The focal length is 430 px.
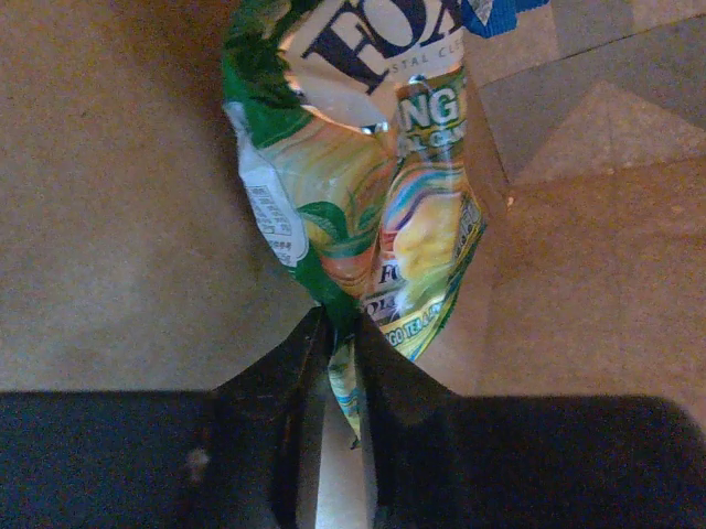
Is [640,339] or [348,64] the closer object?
[348,64]

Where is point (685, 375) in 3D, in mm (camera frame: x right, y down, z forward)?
(160, 51, 201)

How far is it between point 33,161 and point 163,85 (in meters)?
0.038

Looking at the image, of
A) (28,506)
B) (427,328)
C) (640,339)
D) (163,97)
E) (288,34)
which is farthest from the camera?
(640,339)

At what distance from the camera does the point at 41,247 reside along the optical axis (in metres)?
0.104

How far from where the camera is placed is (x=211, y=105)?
128 millimetres

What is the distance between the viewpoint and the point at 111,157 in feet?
0.365

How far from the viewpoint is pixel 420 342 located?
160mm

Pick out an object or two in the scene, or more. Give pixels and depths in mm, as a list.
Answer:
- yellow-green snack packet (376, 209): 113 mm
- bag (342, 209): 107 mm

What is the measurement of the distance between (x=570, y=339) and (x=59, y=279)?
23.7 cm

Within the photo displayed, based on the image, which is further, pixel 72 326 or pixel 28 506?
pixel 72 326

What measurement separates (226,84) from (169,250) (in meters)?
0.052

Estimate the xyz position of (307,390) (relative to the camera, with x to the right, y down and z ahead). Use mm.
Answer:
(-8, 25, 87)

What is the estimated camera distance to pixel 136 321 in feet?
0.402

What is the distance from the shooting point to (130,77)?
0.111 metres

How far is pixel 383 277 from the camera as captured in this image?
14.0 cm

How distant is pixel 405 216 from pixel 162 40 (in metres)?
0.085

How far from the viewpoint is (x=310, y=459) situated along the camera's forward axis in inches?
3.74
